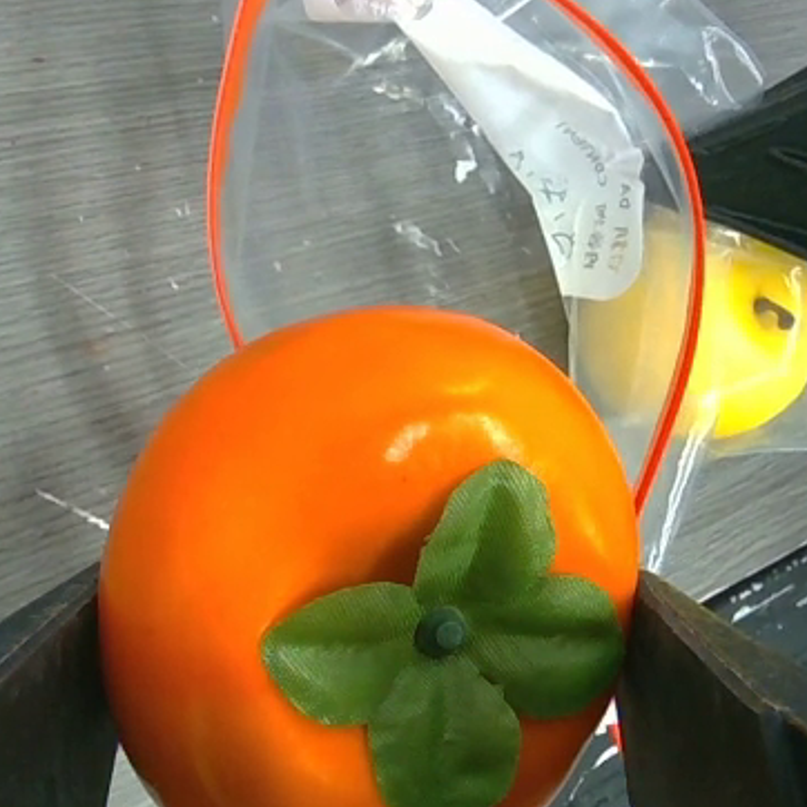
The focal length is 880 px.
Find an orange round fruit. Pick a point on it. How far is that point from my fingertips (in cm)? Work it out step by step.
Where the fingertips would meet: at (363, 587), depth ≈ 14.9 cm
Orange round fruit: at (384, 451), depth ≈ 11.1 cm
Ahead = object depth - fingertip depth = 11.1 - 14.9 = -3.8 cm
Right of the fingertips ≈ 0.3 cm
Down from the fingertips ≈ -2.2 cm
Total distance = √(ahead² + right² + down²) = √((-3.8)² + 0.3² + (-2.2)²) = 4.4 cm
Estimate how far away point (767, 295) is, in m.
0.278
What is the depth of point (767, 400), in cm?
29.6
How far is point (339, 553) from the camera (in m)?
0.110
